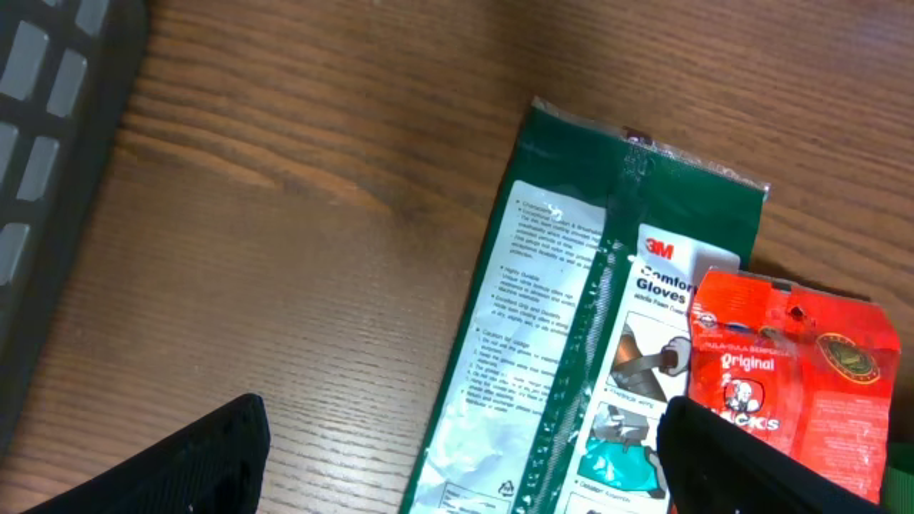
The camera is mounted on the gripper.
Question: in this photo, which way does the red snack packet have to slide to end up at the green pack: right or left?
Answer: Left.

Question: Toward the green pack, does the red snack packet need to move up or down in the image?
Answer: Up.

